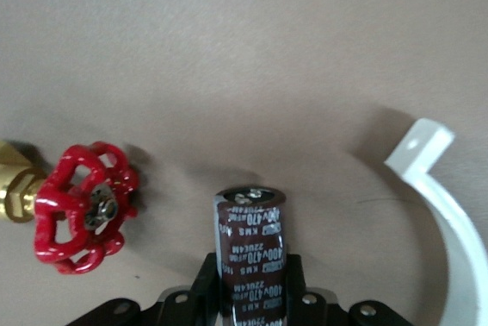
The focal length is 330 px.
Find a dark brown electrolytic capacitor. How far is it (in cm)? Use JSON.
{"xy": [249, 222], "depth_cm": 12.9}
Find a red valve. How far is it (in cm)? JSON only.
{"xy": [95, 203], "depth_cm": 12.6}
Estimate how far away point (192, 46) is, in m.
0.144
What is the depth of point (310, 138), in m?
0.152
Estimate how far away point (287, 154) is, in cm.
15.4
